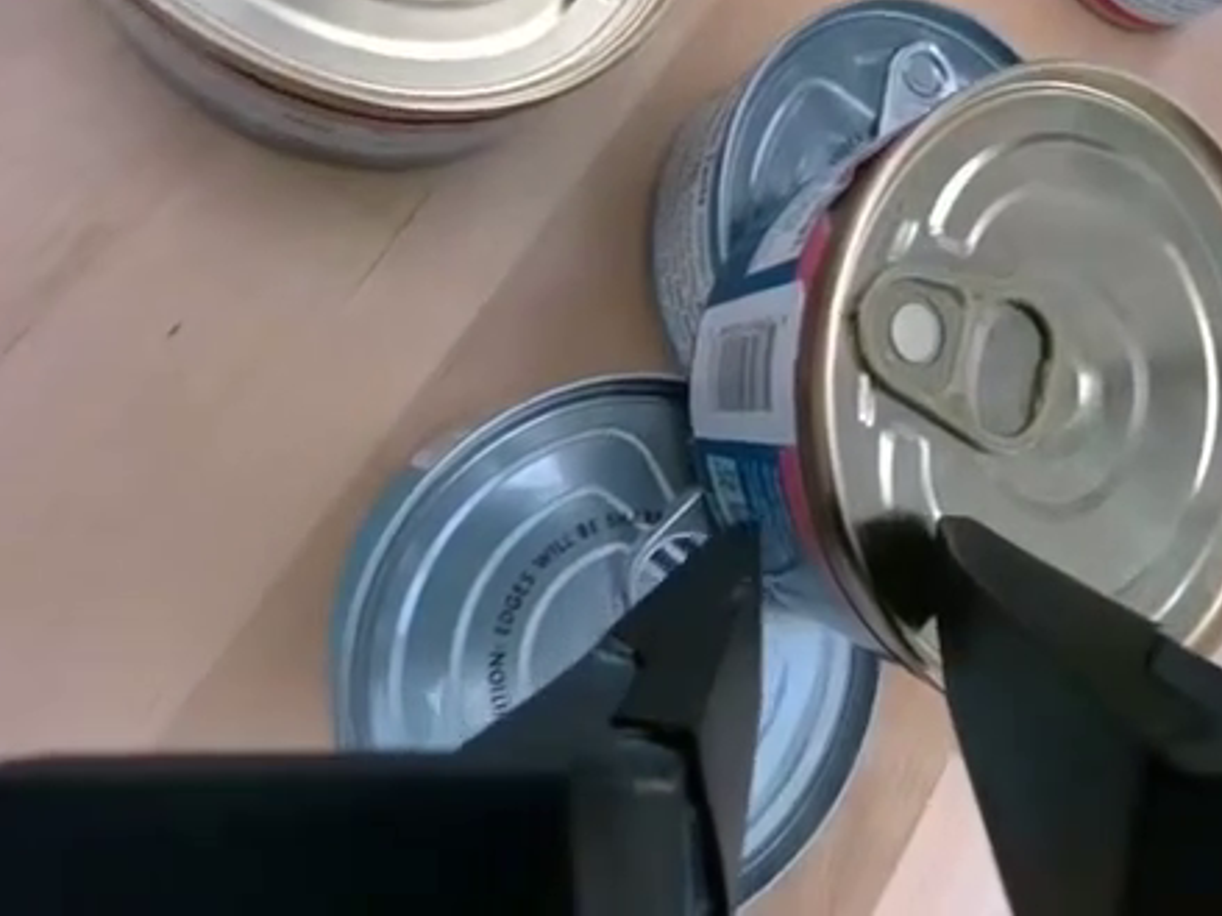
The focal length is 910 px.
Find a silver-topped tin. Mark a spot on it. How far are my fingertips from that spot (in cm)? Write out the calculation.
Where the fingertips would meet: at (835, 569), depth ~ 10.9 cm
Silver-topped tin: at (883, 54), depth ~ 16.1 cm
Ahead = object depth - fingertip depth = 16.1 - 10.9 = 5.2 cm
Right of the fingertips ~ 1.4 cm
Down from the fingertips ~ -8.2 cm
Distance = sqrt(ahead**2 + right**2 + down**2) = sqrt(5.2**2 + 1.4**2 + (-8.2)**2) = 9.8 cm
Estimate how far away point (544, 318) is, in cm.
15.9
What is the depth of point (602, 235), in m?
0.16
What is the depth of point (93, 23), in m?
0.13
